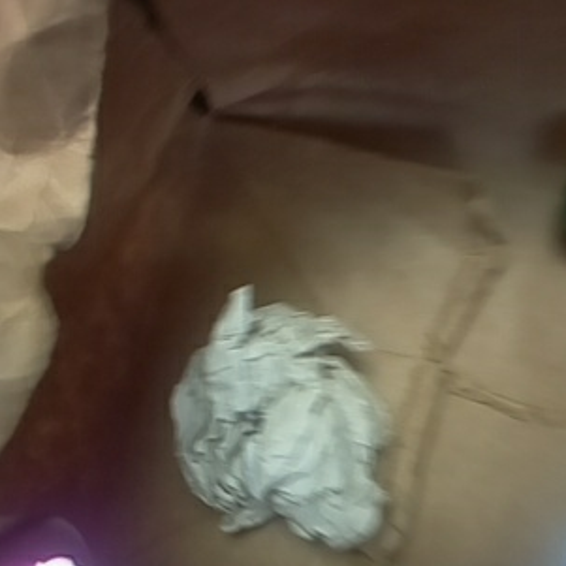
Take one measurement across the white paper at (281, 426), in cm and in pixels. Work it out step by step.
Real size ≈ 5.6 cm
Endpoints: (267, 521), (300, 310)
Size in the image = √((300 − 267)² + (521 − 310)²) = 214 px
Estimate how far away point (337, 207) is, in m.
0.18
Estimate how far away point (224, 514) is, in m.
0.17
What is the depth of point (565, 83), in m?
0.16
